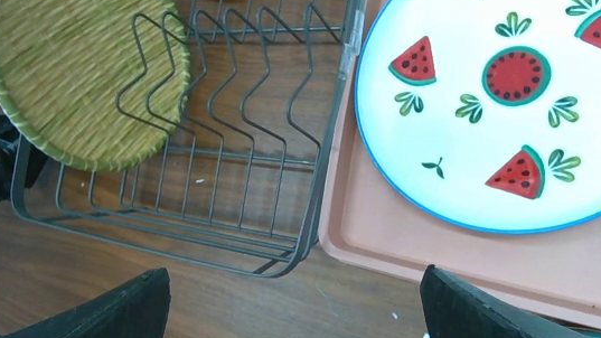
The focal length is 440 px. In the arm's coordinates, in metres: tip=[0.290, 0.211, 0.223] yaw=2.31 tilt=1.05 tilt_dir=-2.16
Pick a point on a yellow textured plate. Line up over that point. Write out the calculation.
Yellow textured plate: pixel (77, 54)
Spot straight below the gripper: (392, 277)
Gap right in the picture ≈ -0.219 m
Gap up in the picture ≈ 0.170 m
Picture right, in the arm's axes = (cos(yaw), sin(yaw)) = (cos(2.31), sin(2.31)) = (-0.674, 0.739)
Picture up, in the arm's axes = (-sin(yaw), cos(yaw)) = (-0.739, -0.674)
Move = gap right · picture right + gap up · picture up = -0.219 · (-0.674, 0.739) + 0.170 · (-0.739, -0.674) = (0.022, -0.276) m
Target = tip + move = (0.290, 0.211) + (0.022, -0.276) = (0.312, -0.065) m
Distance to move = √(0.022² + (-0.276)²) = 0.277 m
Already lined up (within 0.02 m)? 0.277 ≥ 0.02, so no
